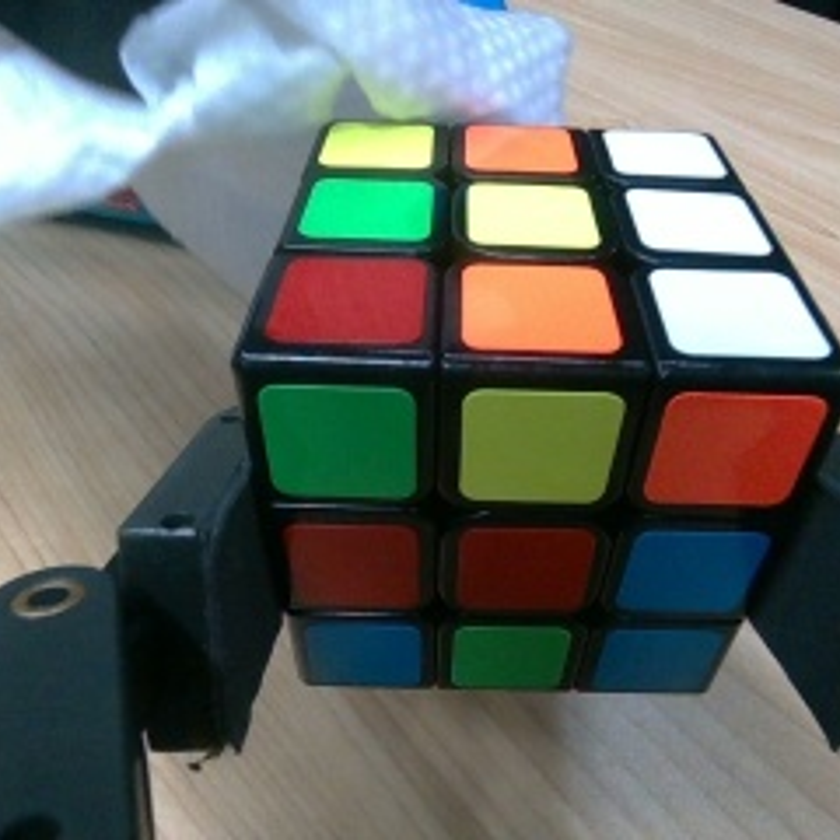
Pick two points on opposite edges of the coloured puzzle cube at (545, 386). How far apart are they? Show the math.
Actual size ≈ 7.3 cm
Edges: (540, 686), (550, 126)
Apparent size = √((550 - 540)² + (686 - 126)²) = 560 px
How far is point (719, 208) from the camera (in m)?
0.089
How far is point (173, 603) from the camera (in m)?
0.070
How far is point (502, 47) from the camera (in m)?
0.101
